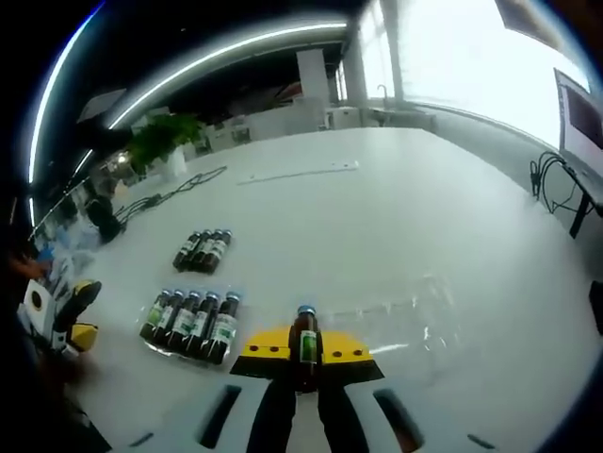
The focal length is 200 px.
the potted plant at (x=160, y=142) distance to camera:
57.2 cm
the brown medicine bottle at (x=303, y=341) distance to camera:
9.3 cm
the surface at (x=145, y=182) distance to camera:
88.8 cm
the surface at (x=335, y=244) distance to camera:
23.2 cm
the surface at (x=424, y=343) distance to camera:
12.2 cm
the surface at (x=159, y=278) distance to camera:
22.0 cm
